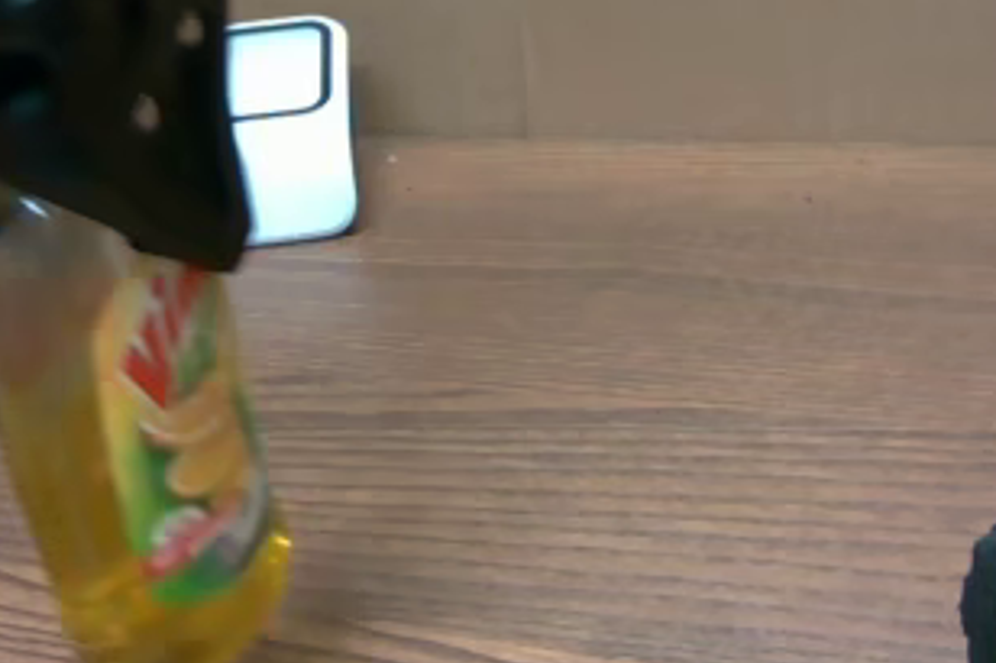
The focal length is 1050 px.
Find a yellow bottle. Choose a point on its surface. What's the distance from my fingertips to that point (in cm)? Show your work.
Where the fingertips would meet: pixel (463, 568), depth ≈ 9.5 cm
Yellow bottle: pixel (160, 464), depth ≈ 21.9 cm
Ahead = object depth - fingertip depth = 21.9 - 9.5 = 12.4 cm
Right of the fingertips ≈ -6.4 cm
Down from the fingertips ≈ 2.4 cm
Distance = sqrt(ahead^2 + right^2 + down^2) = sqrt(12.4^2 + (-6.4)^2 + 2.4^2) = 14.2 cm
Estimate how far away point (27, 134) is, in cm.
15.1
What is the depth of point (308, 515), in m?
0.370
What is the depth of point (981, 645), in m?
0.093
